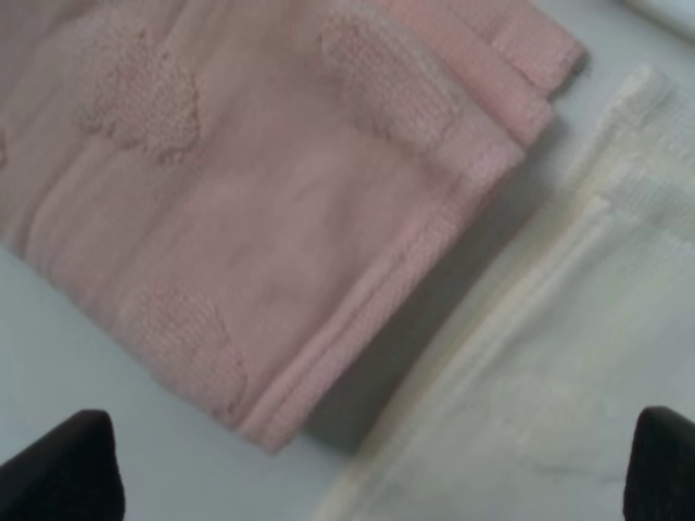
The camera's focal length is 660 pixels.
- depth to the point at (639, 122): 15.4 cm
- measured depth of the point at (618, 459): 16.7 cm
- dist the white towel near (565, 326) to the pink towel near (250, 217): 8.2 cm
